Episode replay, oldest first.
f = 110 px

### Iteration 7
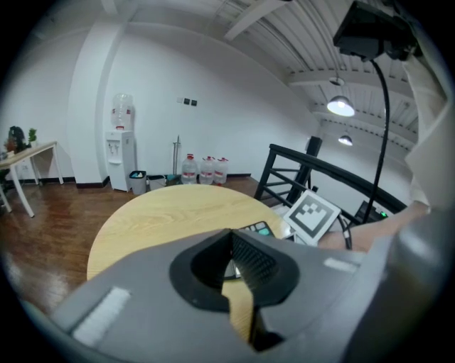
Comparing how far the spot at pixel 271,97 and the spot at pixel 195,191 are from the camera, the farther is the spot at pixel 271,97.
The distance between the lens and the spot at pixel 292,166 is 9.8 ft.
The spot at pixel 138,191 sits 4.0 ft from the camera.

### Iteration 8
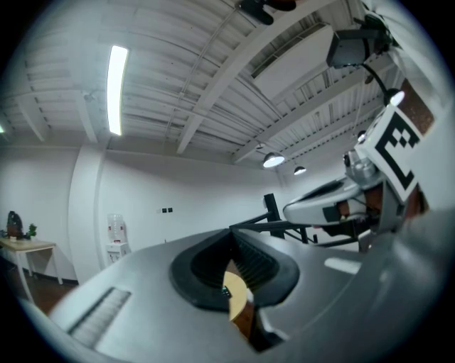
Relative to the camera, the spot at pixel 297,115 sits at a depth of 6.0 ft.
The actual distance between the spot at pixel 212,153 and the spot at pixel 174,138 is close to 3.8 ft.
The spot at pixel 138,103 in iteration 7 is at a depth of 3.4 ft.
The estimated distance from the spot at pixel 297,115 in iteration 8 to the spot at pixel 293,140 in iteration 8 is 5.3 ft.
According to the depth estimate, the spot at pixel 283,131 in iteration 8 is 7.2 ft from the camera.
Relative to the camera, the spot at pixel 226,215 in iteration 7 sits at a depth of 1.1 ft.
